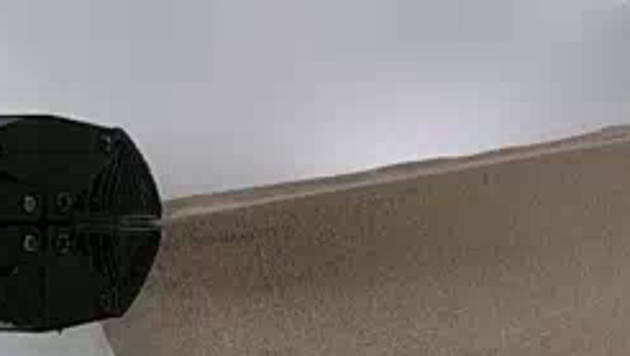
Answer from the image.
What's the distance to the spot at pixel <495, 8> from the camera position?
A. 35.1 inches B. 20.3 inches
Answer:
B
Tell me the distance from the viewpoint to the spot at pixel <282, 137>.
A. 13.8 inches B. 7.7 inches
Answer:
A
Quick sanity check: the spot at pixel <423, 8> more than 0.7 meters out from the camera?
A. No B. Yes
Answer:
A
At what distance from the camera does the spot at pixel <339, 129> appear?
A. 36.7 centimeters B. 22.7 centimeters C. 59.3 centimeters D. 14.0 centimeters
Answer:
A
